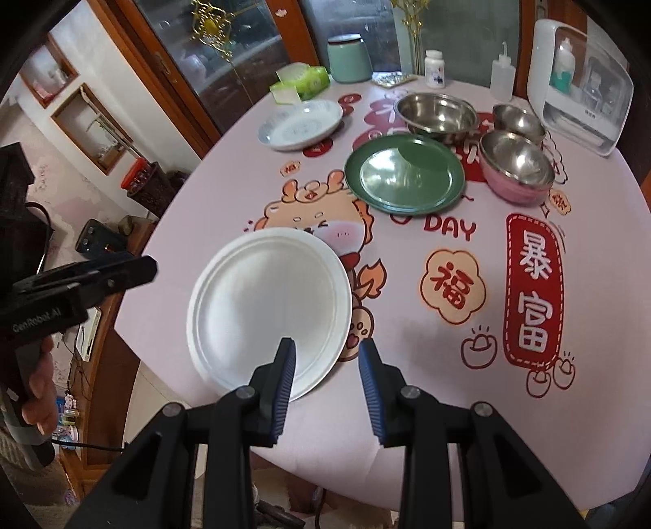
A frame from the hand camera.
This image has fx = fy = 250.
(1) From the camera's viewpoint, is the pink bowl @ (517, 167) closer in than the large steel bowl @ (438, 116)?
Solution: Yep
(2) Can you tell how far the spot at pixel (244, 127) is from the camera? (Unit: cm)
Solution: 52.5 centimeters
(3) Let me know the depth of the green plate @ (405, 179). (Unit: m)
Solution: 0.327 meters
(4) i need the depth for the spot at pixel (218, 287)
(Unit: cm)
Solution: 32.8 centimeters
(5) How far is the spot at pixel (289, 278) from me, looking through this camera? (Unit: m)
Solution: 0.304 meters
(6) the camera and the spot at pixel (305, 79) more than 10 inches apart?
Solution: Yep
